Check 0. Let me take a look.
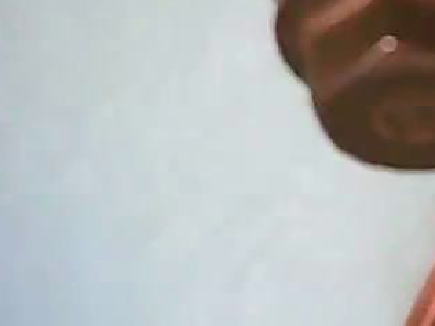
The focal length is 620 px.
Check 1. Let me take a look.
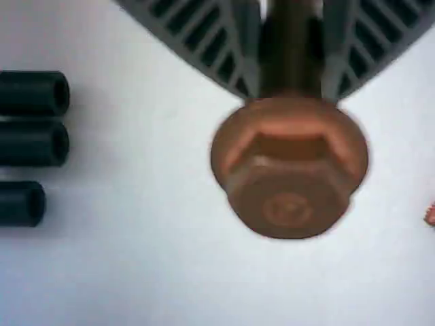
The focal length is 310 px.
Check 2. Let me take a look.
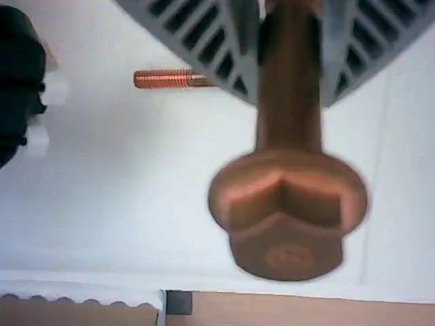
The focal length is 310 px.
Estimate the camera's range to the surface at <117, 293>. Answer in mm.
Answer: 273 mm.
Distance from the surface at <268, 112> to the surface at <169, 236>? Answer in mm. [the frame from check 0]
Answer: 60 mm.
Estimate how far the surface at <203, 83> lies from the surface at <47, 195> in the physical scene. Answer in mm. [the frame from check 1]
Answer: 161 mm.
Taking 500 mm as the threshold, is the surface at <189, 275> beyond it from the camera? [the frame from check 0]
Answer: No.
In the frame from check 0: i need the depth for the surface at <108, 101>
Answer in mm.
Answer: 239 mm.
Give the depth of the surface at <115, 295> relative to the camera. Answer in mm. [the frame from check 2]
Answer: 273 mm.
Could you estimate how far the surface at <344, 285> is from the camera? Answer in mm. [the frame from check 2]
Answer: 272 mm.
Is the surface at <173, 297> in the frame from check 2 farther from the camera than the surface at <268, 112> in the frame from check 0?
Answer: Yes.
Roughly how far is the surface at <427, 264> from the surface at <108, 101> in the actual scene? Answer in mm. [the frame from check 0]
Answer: 136 mm.
